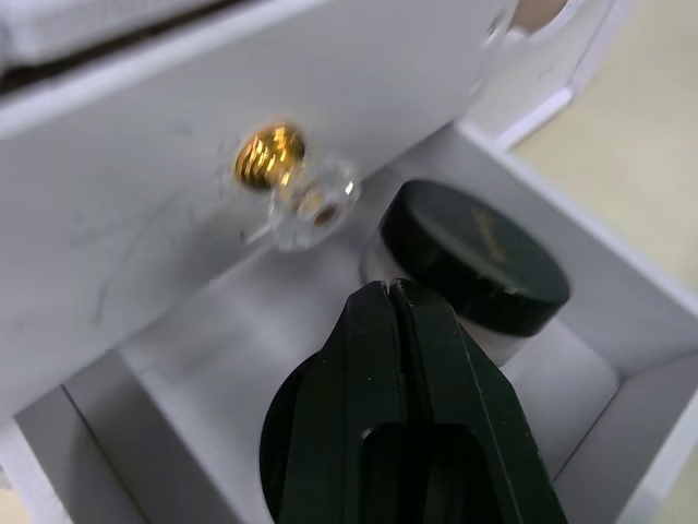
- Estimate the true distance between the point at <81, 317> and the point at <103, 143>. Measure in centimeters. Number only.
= 3.4
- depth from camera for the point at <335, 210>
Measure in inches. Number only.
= 3.3
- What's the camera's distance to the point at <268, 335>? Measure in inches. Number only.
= 5.6
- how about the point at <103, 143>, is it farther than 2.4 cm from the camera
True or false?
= True
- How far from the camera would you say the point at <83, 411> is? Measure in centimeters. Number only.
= 12.4
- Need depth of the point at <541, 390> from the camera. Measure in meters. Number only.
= 0.144
